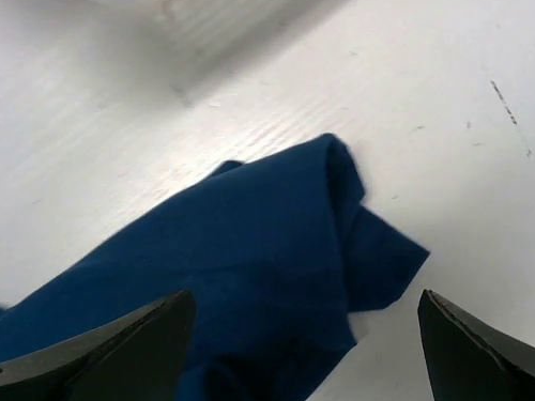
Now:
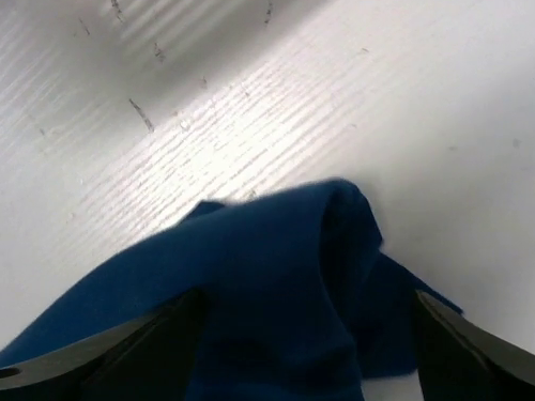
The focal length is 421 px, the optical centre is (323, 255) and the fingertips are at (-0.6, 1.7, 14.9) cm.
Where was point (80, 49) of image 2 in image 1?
[138, 46]
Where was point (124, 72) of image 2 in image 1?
[170, 64]
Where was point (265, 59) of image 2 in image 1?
[278, 57]
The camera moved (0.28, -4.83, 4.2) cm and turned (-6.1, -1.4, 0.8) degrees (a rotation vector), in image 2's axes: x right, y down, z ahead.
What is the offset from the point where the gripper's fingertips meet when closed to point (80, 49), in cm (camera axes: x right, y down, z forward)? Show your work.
In image 1: (138, 46)
Lens distortion: small
With the camera's turn undone = (138, 46) rotated by (6.1, 1.4, -0.8) degrees = (136, -8)
Disparity in y = -8 - 49 = -57 px
Pixels from centre = -8 - 255 = -263 px
Depth = (focal length · move down - pixels from centre · move ahead) / disparity = (421 · (-4.83) - (-263) · 4.2) / (-57) = (-2033.43 - (-1104.6)) / (-57) = -928.83 / (-57) = 16.3 cm
Right of the camera ≈ -9.6 cm
Down from the camera ≈ -8.1 cm
From the fingertips = (right, down, depth) - fingertips = (-9.6, -8.1, 16.3) - (-0.6, 1.7, 14.9) = (-9.0, -9.8, 1.4) cm
Is that point where the fingertips would close? no
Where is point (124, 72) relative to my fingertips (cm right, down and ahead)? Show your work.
In image 1: (170, 64)
Lens distortion: small
With the camera's turn undone = (170, 64) rotated by (6.1, 1.4, -0.8) degrees = (170, 11)
Disparity in y = 11 - 72 = -61 px
Pixels from centre = 11 - 255 = -244 px
Depth = (focal length · move down - pixels from centre · move ahead) / disparity = (421 · (-4.83) - (-244) · 4.2) / (-61) = (-2033.43 - (-1024.8)) / (-61) = -1008.63 / (-61) = 16.5 cm
Right of the camera ≈ -8.0 cm
Down from the camera ≈ -7.3 cm
From the fingertips = (right, down, depth) - fingertips = (-8.0, -7.3, 16.5) - (-0.6, 1.7, 14.9) = (-7.4, -9.0, 1.6) cm
Is that point where the fingertips would close? no
